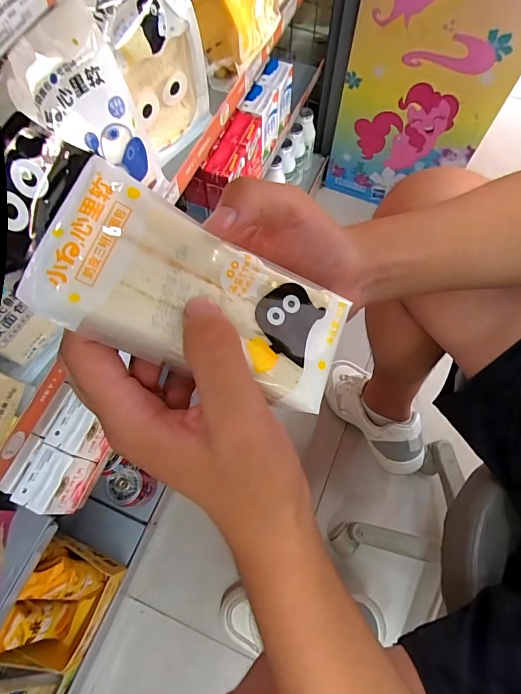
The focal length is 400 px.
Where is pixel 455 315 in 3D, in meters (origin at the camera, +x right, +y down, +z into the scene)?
(0.183, -0.030, 0.380)

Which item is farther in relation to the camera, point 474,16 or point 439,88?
point 439,88

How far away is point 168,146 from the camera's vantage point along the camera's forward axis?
470 millimetres

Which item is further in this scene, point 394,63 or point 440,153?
point 440,153

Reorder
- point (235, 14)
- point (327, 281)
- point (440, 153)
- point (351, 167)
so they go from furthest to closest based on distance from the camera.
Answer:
point (351, 167) → point (440, 153) → point (235, 14) → point (327, 281)

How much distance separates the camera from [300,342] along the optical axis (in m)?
0.188

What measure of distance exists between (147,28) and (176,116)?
0.323 feet

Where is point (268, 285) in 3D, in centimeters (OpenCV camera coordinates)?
(0.3, -2.9, 18.7)

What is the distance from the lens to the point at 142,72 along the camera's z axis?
383mm

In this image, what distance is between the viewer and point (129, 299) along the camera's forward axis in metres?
0.169

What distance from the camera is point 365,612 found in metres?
0.639

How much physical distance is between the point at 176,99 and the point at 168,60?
4.3cm

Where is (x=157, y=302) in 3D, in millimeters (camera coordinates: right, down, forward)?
(-44, -19, 172)

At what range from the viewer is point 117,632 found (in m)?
0.739

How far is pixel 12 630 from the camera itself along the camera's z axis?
519 millimetres

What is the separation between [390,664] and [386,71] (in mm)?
946

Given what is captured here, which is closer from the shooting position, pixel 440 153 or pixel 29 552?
pixel 29 552

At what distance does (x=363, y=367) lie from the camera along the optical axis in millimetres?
865

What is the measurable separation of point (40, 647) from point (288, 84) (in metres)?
0.968

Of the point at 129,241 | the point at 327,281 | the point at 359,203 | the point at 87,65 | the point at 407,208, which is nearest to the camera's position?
the point at 129,241

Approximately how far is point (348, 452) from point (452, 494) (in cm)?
20.4

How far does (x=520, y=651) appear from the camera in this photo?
11.73 inches

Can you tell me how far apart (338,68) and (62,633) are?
1159mm
